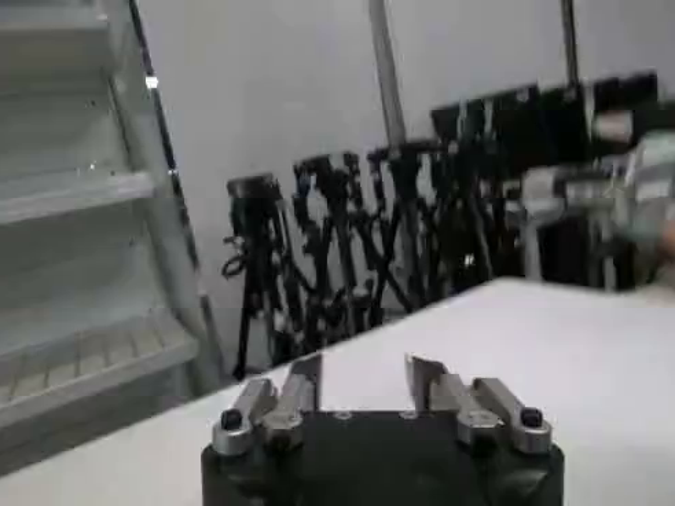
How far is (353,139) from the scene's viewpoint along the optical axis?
6.050ft

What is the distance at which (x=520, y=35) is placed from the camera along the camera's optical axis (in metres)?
2.279

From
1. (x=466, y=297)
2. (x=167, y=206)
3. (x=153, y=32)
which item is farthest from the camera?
(x=153, y=32)

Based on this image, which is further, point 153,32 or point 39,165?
point 153,32

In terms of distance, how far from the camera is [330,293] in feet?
4.256

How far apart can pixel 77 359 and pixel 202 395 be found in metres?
0.381

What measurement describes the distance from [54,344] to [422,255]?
104.4 cm

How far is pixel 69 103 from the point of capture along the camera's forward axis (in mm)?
1187

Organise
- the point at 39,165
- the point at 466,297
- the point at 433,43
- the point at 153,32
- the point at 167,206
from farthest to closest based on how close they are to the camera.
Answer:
the point at 433,43, the point at 153,32, the point at 39,165, the point at 167,206, the point at 466,297

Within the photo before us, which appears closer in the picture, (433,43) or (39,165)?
(39,165)

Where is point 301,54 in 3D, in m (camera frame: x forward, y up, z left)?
(1.685, 0.735, 0.132)

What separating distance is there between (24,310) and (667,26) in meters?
3.848

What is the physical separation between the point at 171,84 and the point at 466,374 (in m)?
1.350

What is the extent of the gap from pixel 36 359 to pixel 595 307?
1160mm

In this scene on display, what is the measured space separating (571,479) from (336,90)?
166.6cm

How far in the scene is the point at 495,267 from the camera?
152.0 centimetres

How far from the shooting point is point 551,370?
470 millimetres

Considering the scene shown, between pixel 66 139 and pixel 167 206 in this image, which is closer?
pixel 167 206

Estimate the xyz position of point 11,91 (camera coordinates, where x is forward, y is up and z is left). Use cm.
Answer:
(112.2, 40.0, 80.6)

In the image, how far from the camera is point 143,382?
4.099 ft

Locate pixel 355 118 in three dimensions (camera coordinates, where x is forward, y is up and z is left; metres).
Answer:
(1.835, 0.539, -0.072)

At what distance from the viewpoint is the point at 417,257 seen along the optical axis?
1.457m

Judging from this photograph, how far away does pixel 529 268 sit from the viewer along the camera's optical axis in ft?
5.424
